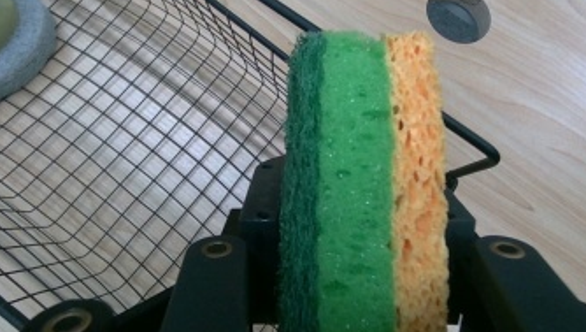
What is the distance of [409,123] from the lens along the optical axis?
6.0 cm

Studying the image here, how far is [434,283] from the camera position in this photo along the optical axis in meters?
0.06

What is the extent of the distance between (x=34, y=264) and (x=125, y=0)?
0.558 feet

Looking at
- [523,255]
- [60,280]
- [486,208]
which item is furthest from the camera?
[486,208]

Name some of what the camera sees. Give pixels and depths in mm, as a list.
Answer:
- round grey grommet (458, 11): 286 mm

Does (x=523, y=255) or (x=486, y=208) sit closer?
(x=523, y=255)

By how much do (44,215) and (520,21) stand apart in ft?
1.11

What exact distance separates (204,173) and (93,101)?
0.08 metres

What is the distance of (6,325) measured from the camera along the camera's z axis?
206 millimetres

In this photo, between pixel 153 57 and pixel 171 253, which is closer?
pixel 171 253

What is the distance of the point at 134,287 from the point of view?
21.2 centimetres

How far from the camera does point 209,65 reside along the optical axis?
0.792 ft

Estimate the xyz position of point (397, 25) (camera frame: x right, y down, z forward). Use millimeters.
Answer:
(74, -99, 265)

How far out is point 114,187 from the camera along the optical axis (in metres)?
0.23

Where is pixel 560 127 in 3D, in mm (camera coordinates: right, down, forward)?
(185, -27, 254)

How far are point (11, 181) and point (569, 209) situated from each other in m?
0.34

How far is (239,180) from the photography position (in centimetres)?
23.1

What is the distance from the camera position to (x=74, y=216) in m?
0.22
